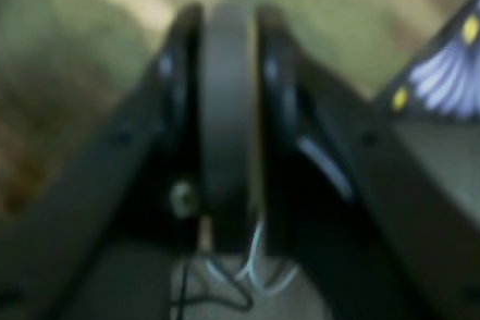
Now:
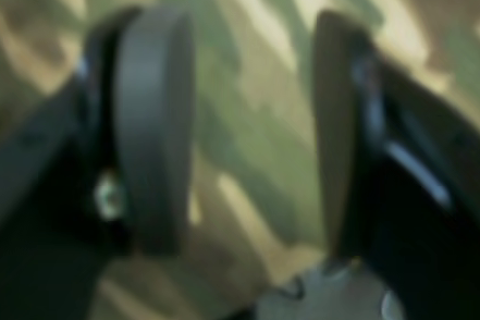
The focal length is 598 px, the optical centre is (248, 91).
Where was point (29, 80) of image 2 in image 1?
out of view
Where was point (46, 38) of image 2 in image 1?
out of view
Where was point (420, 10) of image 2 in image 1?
out of view
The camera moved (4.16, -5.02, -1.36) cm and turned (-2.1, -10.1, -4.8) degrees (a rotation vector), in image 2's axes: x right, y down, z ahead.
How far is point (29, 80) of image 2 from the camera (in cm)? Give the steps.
Match in image 1: out of view, so can't triangulate
Depth by eye ≈ 19.0 cm
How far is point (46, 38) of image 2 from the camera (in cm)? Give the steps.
Match in image 1: out of view, so can't triangulate
Depth by eye ≈ 18.9 cm
